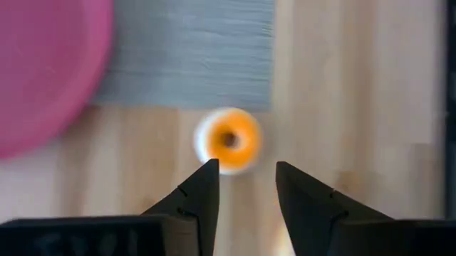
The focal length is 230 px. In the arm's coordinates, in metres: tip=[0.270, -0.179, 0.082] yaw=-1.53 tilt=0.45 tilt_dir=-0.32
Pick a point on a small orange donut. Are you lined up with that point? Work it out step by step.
Small orange donut: pixel (228, 139)
Spot straight below the gripper: (227, 161)
Gap right in the picture: about 0.001 m
Gap up in the picture: about 0.017 m
Picture right, in the arm's axes = (cos(yaw), sin(yaw)) = (cos(-1.53), sin(-1.53)) = (0.041, -0.999)
Picture up, in the arm's axes = (-sin(yaw), cos(yaw)) = (0.999, 0.041)
Move = gap right * picture right + gap up * picture up = 0.001 * (0.041, -0.999) + 0.017 * (0.999, 0.041) = (0.017, 0.000) m
Goal = tip + move = (0.270, -0.179) + (0.017, 0.000) = (0.287, -0.179) m
Distance to move = sqrt(0.017^2 + 0.000^2) = 0.017 m
Lined up (within 0.02 m)? 0.017 < 0.02, so yes
